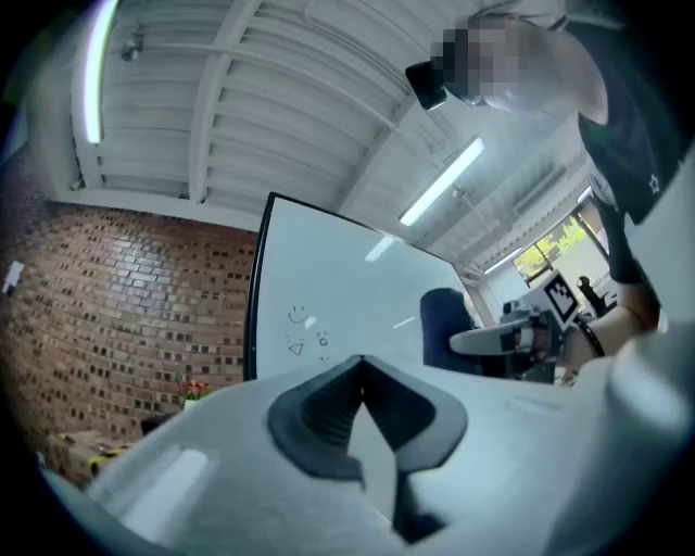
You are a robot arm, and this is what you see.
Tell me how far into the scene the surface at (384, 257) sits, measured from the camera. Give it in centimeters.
54.5 centimeters
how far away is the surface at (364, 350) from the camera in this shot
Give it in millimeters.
311 millimeters
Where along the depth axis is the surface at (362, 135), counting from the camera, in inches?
48.4 inches
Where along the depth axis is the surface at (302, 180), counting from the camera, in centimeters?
148.8 centimeters
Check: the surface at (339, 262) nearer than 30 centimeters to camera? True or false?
false
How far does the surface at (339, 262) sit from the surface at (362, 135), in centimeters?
150.2 centimeters
